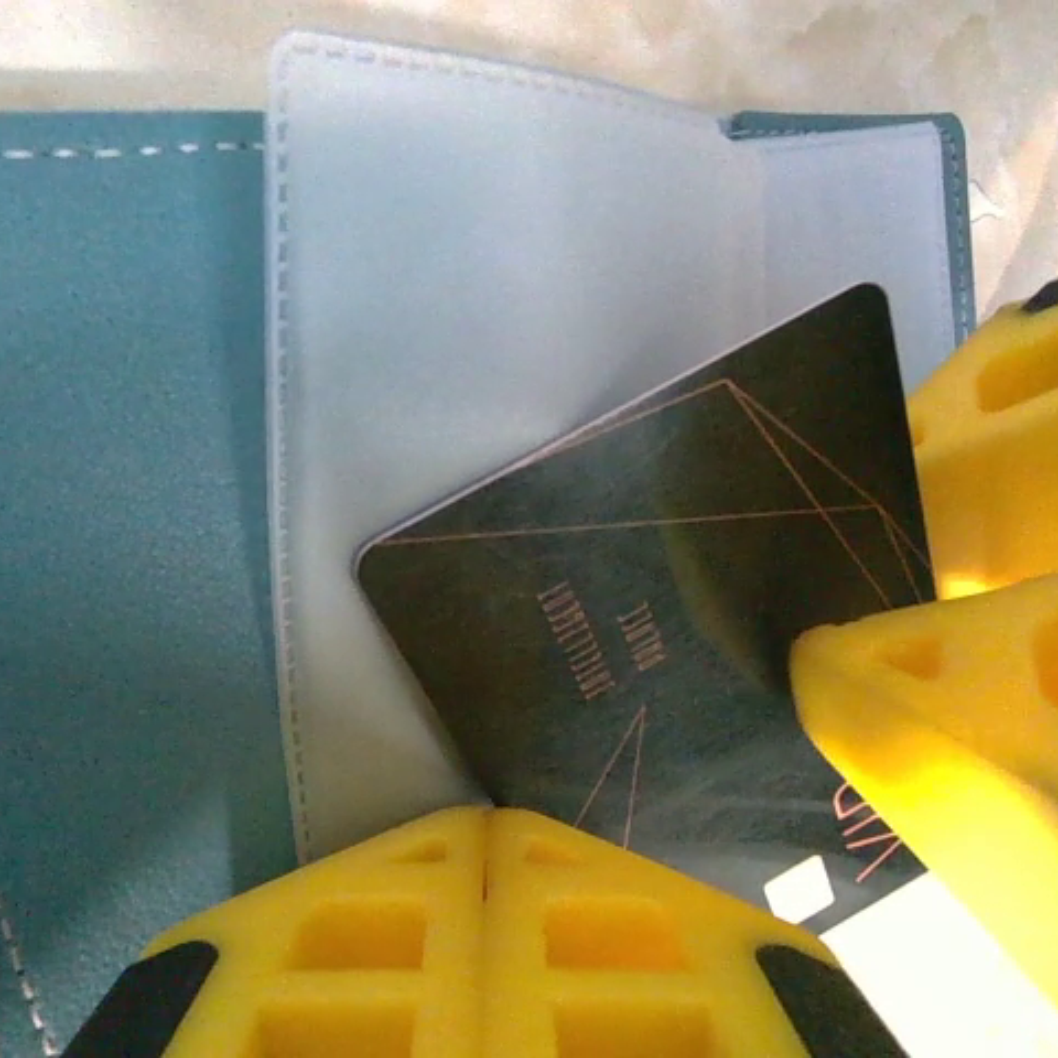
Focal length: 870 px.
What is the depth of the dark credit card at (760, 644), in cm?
9.4
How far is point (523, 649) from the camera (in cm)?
8.5
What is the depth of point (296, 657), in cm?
8.2
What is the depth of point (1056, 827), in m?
0.062
